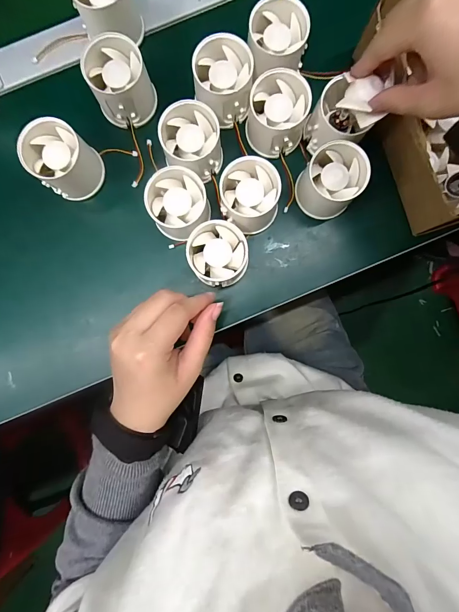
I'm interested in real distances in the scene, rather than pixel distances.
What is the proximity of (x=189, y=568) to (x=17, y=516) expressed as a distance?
2.285 ft

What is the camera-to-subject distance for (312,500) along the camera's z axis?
212mm

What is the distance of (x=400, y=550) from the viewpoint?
16.8cm

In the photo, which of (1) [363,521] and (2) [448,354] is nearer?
(1) [363,521]

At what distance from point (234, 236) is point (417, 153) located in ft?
0.536

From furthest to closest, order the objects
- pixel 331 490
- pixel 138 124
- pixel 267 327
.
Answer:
pixel 267 327
pixel 138 124
pixel 331 490

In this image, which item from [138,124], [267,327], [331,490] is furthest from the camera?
[267,327]

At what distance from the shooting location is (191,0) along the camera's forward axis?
0.328 metres

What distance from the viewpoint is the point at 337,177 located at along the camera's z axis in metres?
0.290

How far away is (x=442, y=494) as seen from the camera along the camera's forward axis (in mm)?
191

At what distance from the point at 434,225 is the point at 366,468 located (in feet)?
0.692

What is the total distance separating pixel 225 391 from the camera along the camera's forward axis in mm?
443

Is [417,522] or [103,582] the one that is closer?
[417,522]

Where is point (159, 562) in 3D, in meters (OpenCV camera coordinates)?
(-0.041, 0.152, 0.197)

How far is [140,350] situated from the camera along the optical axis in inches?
8.59

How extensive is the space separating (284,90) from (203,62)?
0.245 feet

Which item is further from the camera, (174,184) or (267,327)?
(267,327)

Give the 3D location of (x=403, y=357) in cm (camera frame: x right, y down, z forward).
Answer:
(43.8, 13.0, 84.0)

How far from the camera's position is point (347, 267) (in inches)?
13.33

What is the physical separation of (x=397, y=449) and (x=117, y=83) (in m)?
0.363

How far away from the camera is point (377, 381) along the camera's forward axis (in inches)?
33.70

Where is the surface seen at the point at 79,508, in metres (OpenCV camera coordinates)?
(-0.127, 0.172, 0.283)

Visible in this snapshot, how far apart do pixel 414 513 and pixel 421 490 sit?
1.5 cm
